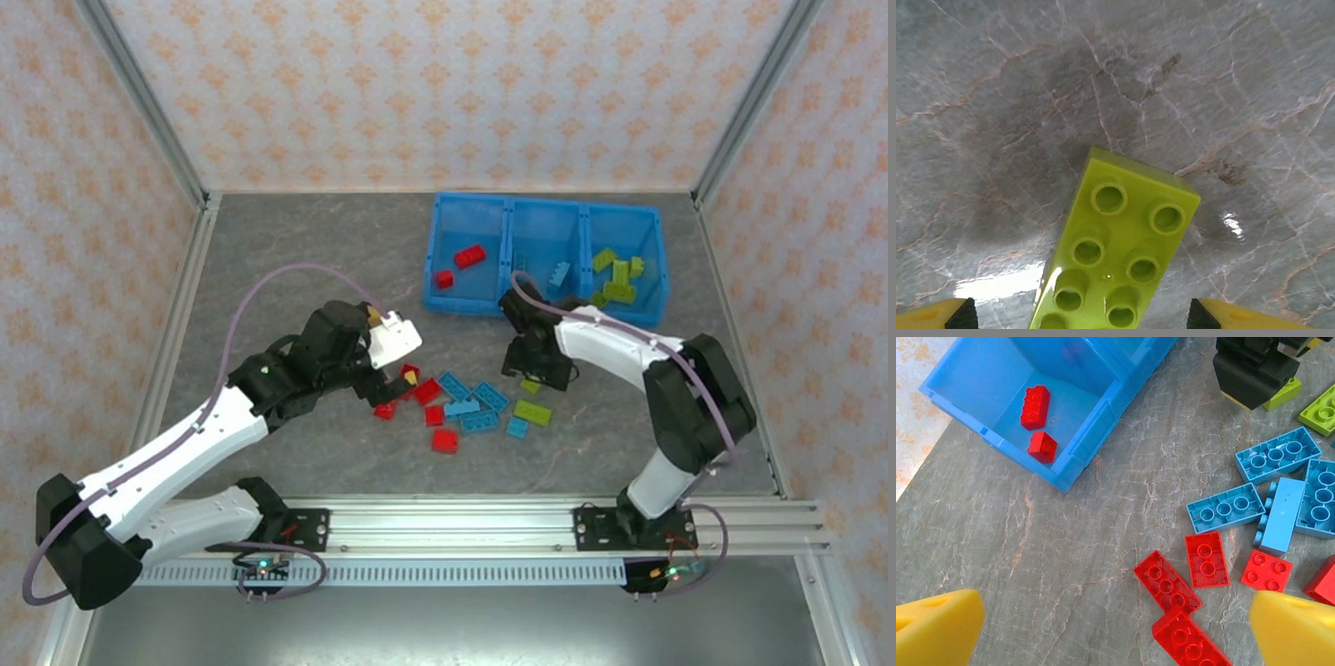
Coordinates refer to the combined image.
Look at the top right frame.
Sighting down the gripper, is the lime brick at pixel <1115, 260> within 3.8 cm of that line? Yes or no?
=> yes
